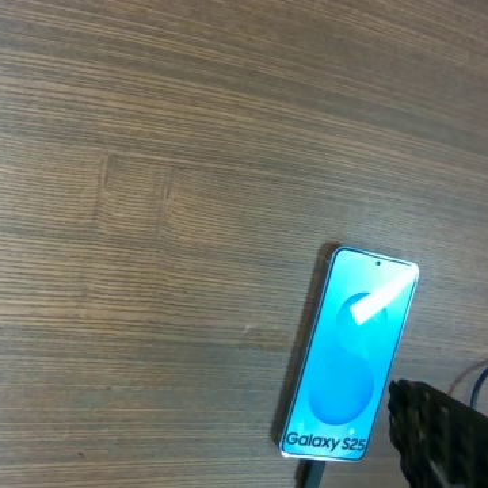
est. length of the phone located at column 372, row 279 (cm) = 14.6
